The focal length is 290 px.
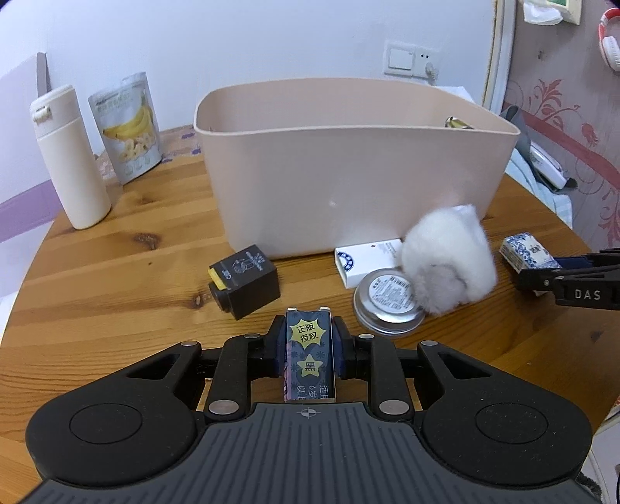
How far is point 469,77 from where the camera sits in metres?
0.646

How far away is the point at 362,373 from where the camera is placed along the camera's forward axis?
10.0cm

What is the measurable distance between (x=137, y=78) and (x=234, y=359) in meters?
0.459

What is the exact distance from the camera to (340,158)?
17.3 cm

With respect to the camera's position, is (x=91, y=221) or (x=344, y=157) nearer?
(x=344, y=157)

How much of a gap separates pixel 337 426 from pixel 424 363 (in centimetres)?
4.4

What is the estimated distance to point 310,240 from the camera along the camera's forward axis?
0.226 meters

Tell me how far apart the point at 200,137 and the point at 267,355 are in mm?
136

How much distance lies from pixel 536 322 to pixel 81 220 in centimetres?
49.9

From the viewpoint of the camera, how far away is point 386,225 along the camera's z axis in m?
0.229

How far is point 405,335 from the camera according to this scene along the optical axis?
0.189m

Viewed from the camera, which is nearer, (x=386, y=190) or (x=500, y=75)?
(x=386, y=190)

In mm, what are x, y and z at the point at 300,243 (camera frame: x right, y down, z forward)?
(-7, -8, 226)

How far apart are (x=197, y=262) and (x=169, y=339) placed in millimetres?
79

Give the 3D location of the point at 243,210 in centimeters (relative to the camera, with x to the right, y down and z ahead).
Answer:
(-4.5, -3.0, 19.5)

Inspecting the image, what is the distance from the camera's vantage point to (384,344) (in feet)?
0.316

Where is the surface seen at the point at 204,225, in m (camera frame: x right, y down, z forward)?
(-0.107, -0.030, 0.283)

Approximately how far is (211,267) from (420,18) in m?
0.757

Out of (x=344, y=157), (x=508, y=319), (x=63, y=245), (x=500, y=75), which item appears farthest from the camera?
(x=500, y=75)

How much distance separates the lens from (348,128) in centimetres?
15.8

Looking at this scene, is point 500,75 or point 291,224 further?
point 500,75

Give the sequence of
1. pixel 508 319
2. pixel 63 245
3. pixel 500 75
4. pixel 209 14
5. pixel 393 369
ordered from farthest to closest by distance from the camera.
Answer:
pixel 500 75 > pixel 209 14 > pixel 63 245 > pixel 508 319 > pixel 393 369

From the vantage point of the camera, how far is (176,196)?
327mm
